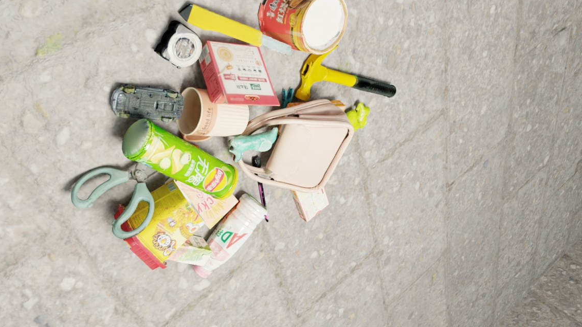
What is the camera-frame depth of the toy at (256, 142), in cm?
87.6
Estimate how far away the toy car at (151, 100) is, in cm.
78.7
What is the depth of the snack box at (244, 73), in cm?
81.8
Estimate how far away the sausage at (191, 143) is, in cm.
84.6
